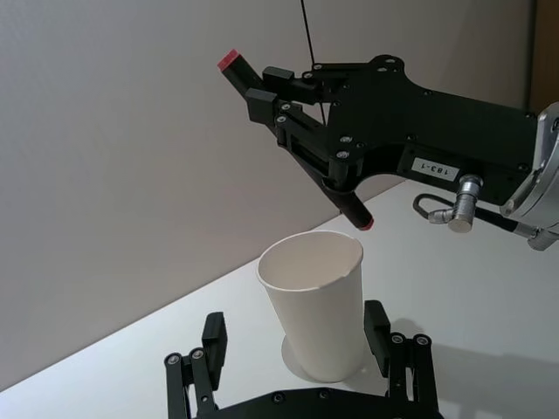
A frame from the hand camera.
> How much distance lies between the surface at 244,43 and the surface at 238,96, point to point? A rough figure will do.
7 cm
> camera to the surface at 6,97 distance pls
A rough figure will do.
33 cm
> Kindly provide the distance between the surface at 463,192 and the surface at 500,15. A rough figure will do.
71 cm
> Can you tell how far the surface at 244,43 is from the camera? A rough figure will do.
44 cm
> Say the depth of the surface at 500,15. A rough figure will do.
66 cm
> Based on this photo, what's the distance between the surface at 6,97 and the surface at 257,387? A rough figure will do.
36 cm
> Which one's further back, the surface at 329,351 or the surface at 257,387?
the surface at 257,387
